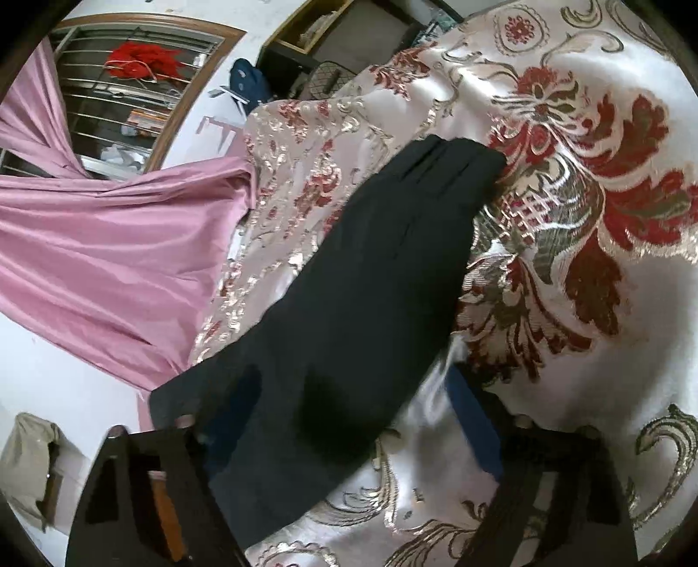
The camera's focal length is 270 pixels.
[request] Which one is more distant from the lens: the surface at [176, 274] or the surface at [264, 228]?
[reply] The surface at [176, 274]
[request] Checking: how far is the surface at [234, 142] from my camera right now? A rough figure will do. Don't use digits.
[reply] Ninety-nine centimetres
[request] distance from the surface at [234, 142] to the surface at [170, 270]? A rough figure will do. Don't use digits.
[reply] Sixty-three centimetres
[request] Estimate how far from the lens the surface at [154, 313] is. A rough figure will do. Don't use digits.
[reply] Ninety-four centimetres
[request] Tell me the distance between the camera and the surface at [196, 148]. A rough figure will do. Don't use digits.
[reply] Ninety-two centimetres
